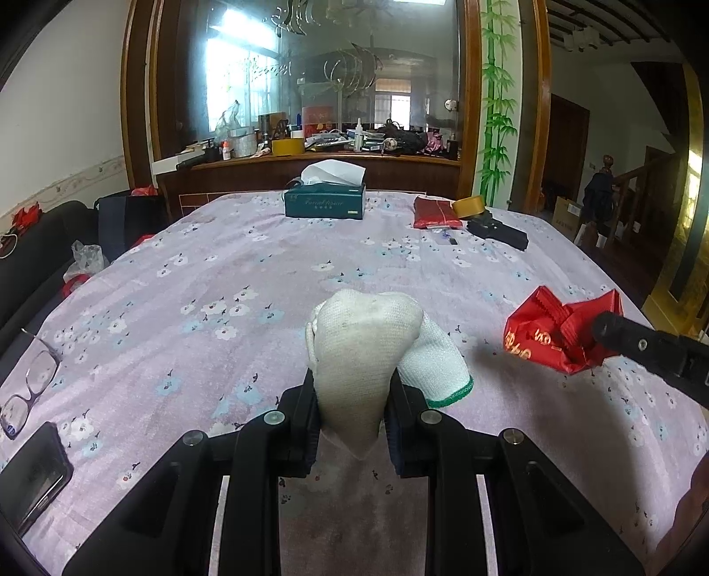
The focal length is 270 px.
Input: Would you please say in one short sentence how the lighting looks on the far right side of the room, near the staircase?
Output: The area near the staircase is rather dim and shadowy.
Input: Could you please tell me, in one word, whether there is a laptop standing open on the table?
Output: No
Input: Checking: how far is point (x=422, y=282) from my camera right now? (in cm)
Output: about 31.0 cm
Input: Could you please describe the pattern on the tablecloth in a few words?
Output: Small scattered flowers
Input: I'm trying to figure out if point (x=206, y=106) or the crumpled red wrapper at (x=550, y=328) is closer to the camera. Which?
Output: the crumpled red wrapper at (x=550, y=328)
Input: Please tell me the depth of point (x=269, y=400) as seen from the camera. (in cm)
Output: about 17.7 cm
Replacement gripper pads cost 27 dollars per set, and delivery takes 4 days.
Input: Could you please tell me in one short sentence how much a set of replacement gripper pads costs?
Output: A set of replacement gripper pads costs 27 dollars.
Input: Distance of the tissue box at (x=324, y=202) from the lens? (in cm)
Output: about 46.8 cm
